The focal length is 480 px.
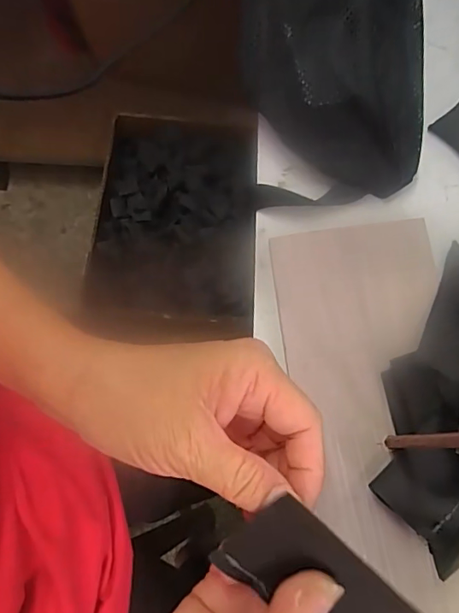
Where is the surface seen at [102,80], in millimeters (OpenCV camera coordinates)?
(-295, -538, 1185)

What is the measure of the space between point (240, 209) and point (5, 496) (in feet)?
2.067

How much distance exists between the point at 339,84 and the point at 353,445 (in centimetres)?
25.7

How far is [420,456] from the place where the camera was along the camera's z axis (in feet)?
0.923

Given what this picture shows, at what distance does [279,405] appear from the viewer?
19.5 centimetres

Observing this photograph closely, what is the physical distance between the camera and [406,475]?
11.03 inches

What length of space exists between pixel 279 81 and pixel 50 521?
337 mm

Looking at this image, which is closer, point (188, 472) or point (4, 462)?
point (188, 472)

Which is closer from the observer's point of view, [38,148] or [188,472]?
[188,472]

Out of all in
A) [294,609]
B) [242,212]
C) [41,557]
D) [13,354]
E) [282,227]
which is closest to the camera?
[294,609]

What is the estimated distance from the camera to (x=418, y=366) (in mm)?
303

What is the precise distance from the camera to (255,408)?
0.651 feet

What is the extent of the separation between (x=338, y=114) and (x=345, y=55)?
41mm

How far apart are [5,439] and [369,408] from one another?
219mm

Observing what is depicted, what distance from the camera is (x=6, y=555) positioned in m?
0.269

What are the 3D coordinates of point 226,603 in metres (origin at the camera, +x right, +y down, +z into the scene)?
(0.000, 0.137, 0.226)

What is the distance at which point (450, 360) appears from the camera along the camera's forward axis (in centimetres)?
29.5

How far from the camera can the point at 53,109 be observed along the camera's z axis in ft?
3.791

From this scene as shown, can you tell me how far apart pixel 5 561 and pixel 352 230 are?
293mm

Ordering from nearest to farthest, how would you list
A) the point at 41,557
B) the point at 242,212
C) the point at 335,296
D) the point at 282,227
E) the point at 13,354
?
the point at 13,354 → the point at 41,557 → the point at 335,296 → the point at 282,227 → the point at 242,212

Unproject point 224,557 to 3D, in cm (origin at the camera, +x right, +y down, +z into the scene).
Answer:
(-0.1, 10.4, 20.2)

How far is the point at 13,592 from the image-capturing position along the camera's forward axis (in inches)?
10.40

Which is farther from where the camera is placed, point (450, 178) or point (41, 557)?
point (450, 178)
